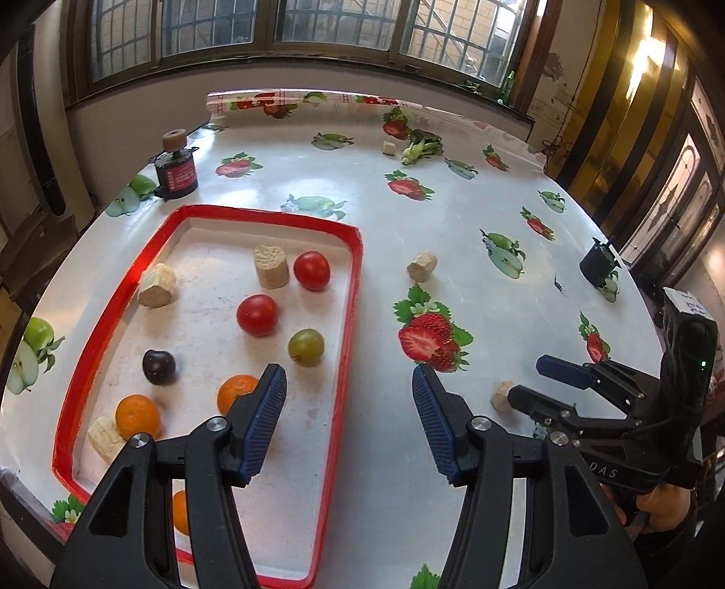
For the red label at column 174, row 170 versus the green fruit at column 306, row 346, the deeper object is the red label.
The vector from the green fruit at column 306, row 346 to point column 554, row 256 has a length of 42.6 centimetres.
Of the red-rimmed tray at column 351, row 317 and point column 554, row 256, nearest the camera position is the red-rimmed tray at column 351, row 317.
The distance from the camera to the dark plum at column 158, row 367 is 16.1 centimetres.
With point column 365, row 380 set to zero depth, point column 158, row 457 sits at -14.6 centimetres.
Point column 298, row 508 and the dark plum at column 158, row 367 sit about 13.6 centimetres from each other.
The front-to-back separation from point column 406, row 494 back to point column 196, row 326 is 5.2 centimetres.
